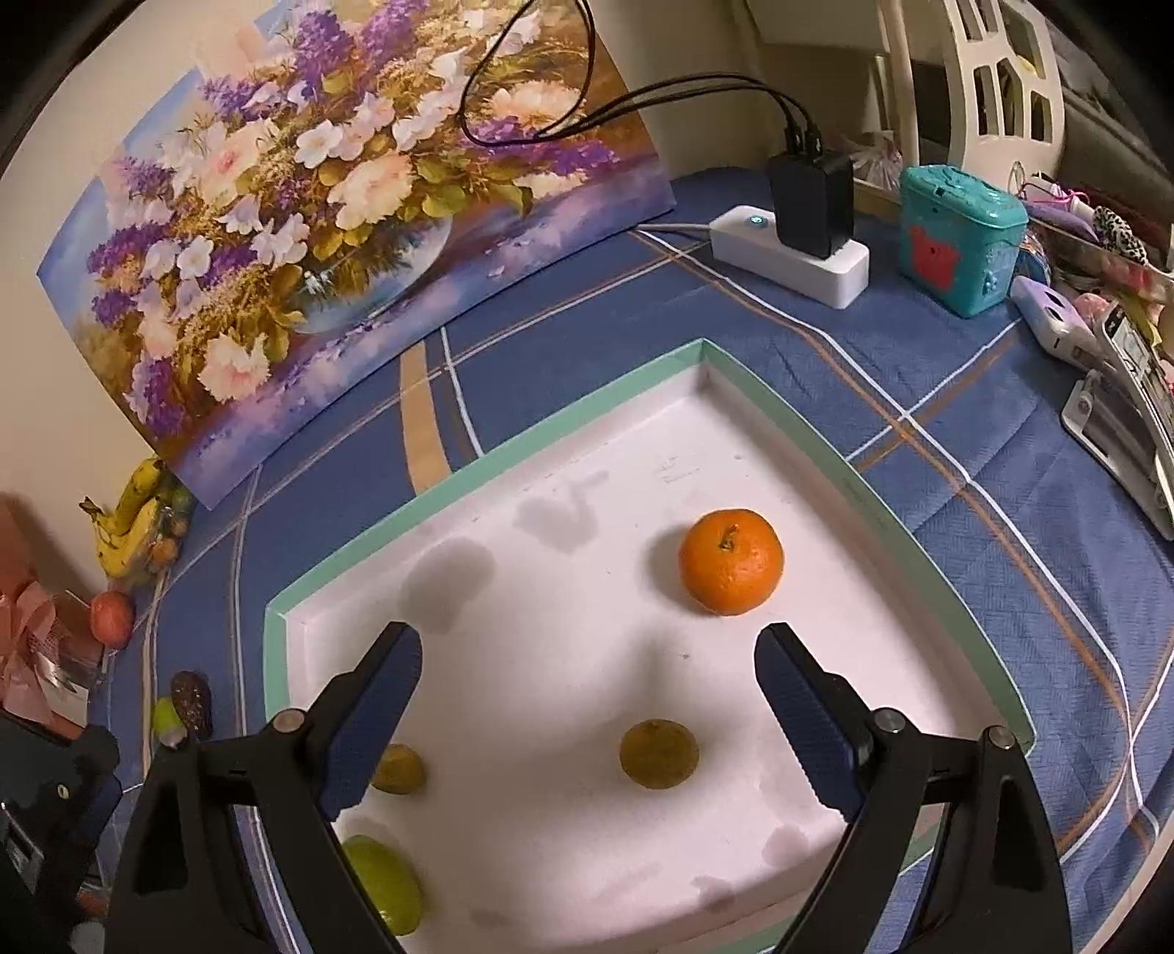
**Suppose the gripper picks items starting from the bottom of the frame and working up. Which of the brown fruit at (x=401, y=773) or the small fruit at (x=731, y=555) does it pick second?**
the small fruit

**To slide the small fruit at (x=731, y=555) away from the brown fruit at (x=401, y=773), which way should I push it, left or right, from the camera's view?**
right

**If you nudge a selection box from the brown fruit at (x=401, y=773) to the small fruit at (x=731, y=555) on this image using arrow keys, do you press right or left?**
right

